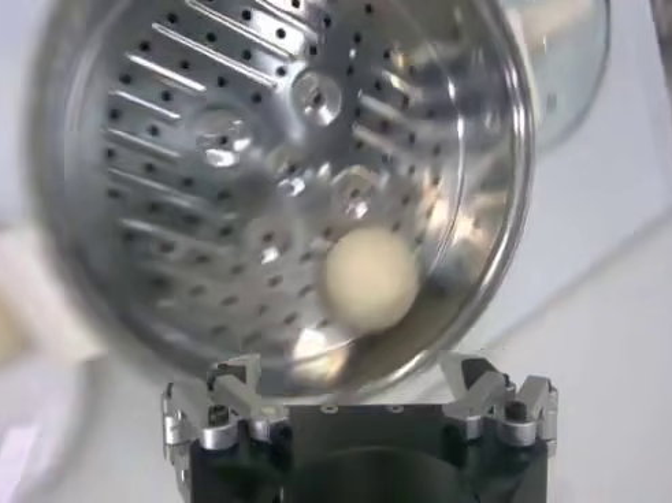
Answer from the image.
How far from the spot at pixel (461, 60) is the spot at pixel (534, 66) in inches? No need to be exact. 11 in
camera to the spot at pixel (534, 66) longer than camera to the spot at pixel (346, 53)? yes
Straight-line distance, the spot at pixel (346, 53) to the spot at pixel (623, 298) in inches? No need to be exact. 19 in
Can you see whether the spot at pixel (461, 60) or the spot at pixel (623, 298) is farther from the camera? the spot at pixel (623, 298)
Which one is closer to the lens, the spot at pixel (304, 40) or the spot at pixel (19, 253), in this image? the spot at pixel (19, 253)
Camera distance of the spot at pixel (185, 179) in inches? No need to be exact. 12 in
